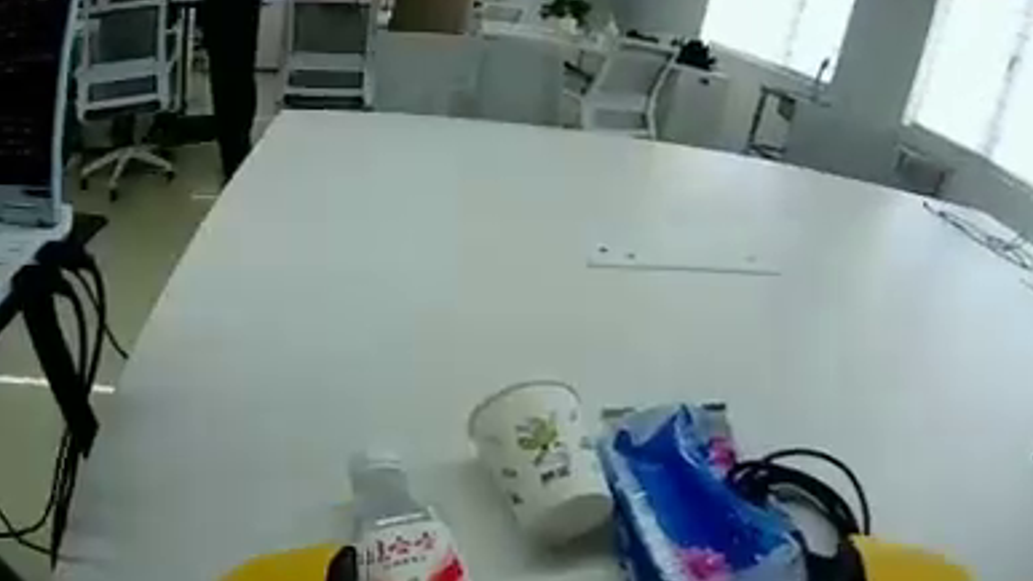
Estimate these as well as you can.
Working leftmost-first in the camera view, which should be grasped before the other, the blue tissue pack or the white paper cup?
Answer:
The white paper cup
Numbering the items starting from the image's right edge, which gets number 1, the blue tissue pack or the white paper cup?
Answer:
The blue tissue pack
